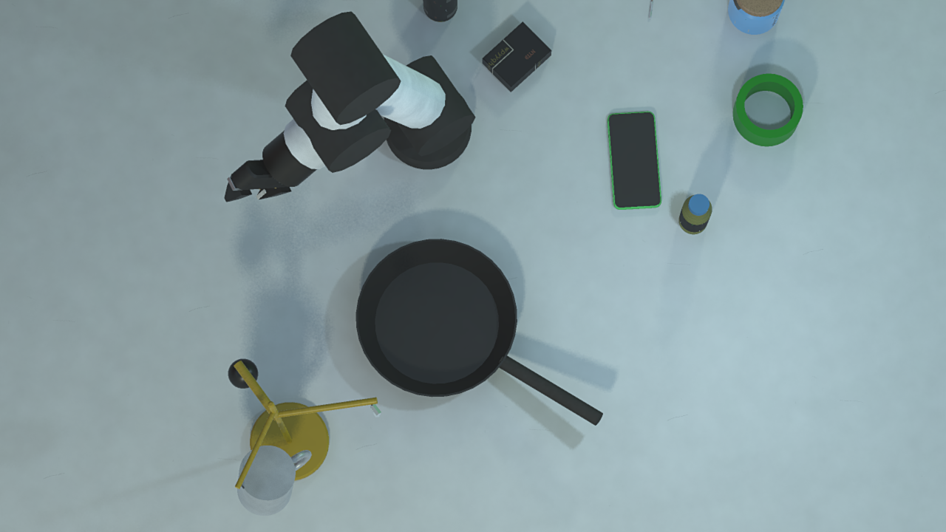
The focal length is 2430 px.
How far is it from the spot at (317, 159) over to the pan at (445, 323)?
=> approximately 0.43 m
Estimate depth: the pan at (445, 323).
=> approximately 3.64 m
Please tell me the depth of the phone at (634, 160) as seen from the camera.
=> approximately 3.69 m
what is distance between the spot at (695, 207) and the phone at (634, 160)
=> approximately 0.16 m
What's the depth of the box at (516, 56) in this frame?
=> approximately 3.71 m
